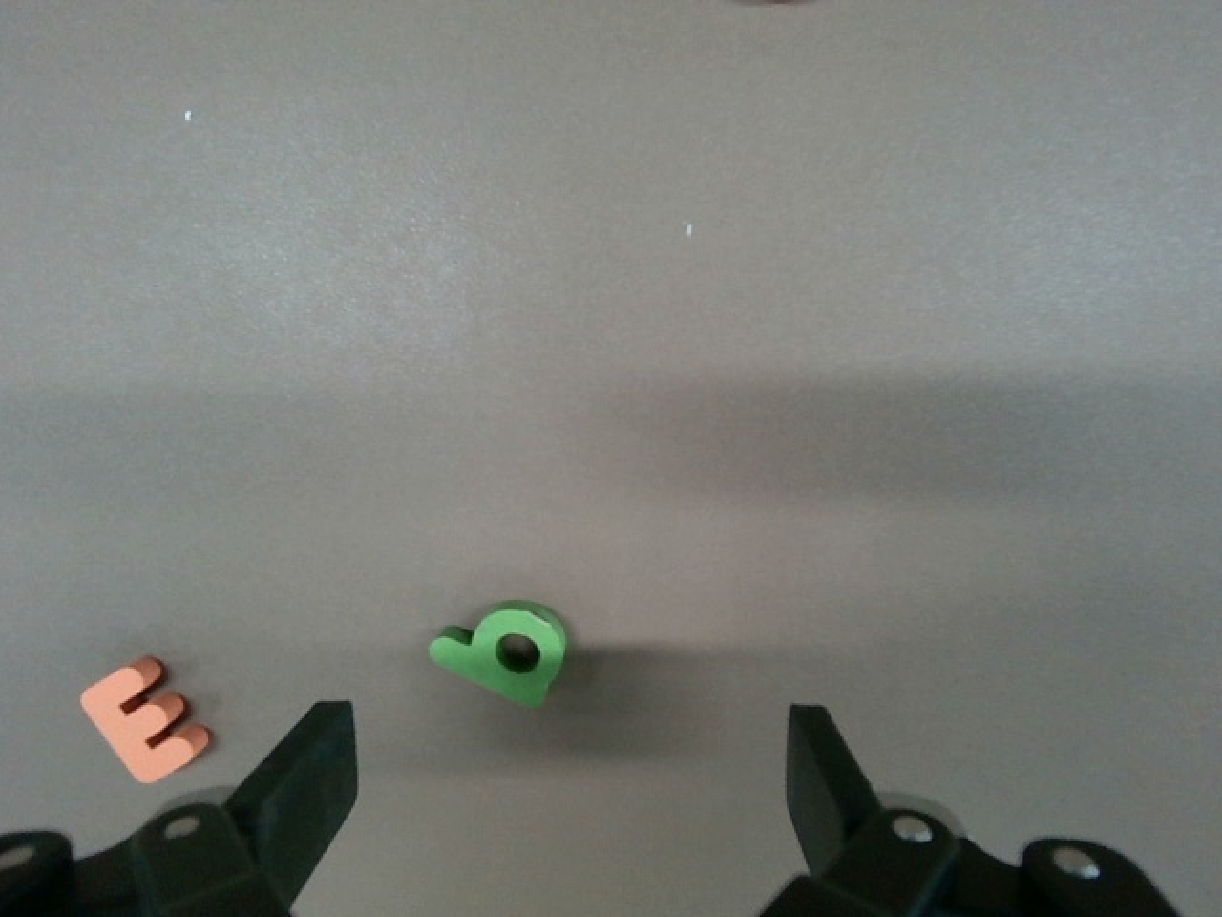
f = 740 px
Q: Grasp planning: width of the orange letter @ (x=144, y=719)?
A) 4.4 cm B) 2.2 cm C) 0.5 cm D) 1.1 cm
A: B
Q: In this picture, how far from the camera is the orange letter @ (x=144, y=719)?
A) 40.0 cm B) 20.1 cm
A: B
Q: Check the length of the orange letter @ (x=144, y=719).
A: 3.2 cm
